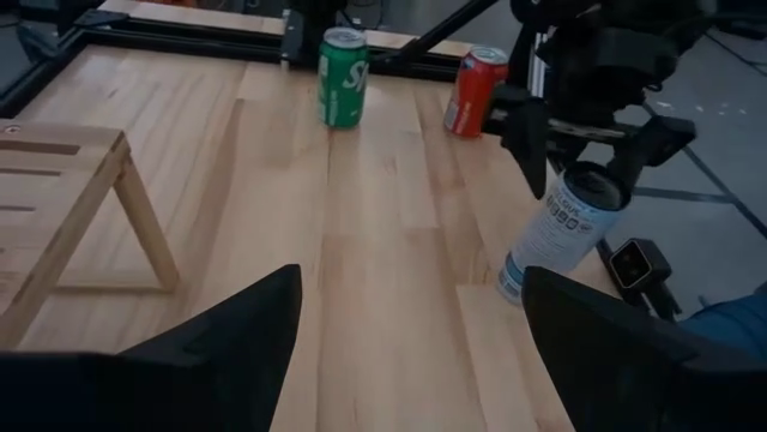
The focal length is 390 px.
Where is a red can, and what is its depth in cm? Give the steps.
Pixel: (476, 89)
Edges: (455, 134), (492, 48)
Span in the image = sqrt((492 - 455)**2 + (134 - 48)**2) = 94 px
Real span ~ 12.8 cm
Depth = focal length * real span / span in the image = 390 * 12.8 / 94 = 53.1 cm
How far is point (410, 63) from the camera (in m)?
0.702
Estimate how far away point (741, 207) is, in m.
2.110
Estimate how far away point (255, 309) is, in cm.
7.5
